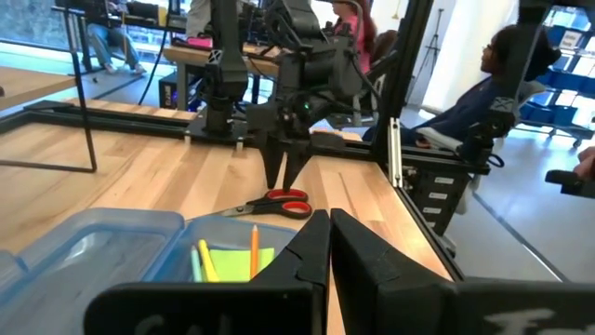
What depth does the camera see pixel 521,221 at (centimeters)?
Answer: Measured from the camera, pixel 521,221 is 228.5cm away.
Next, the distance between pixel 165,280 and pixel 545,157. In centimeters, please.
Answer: Pixel 165,280 and pixel 545,157 are 479.4cm apart.
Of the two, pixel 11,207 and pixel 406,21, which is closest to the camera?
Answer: Of pixel 11,207 and pixel 406,21, the shallower in depth is pixel 11,207.
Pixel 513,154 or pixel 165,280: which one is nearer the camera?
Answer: Checking pixel 513,154 against pixel 165,280, the one with less depth is pixel 165,280.
